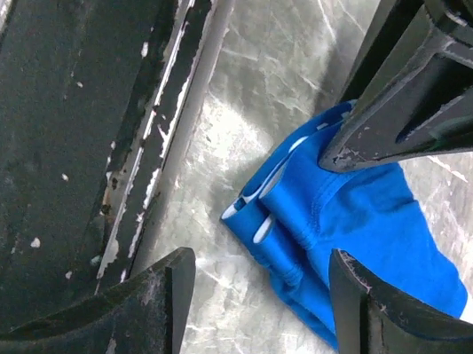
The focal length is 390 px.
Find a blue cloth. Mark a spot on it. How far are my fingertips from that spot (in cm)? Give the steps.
Where the fingertips would meet: pixel (261, 259), depth ≈ 14.9 cm
Blue cloth: pixel (307, 210), depth ≈ 16.7 cm
Forward = object depth − fingertip depth = 16.7 − 14.9 = 1.8 cm
Right of the fingertips ≈ 1.9 cm
Down from the fingertips ≈ -1.9 cm
Straight-line distance = √(forward² + right² + down²) = √(1.8² + 1.9² + (-1.9)²) = 3.2 cm
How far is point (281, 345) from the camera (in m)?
0.207
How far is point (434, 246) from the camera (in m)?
0.233
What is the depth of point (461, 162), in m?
0.279
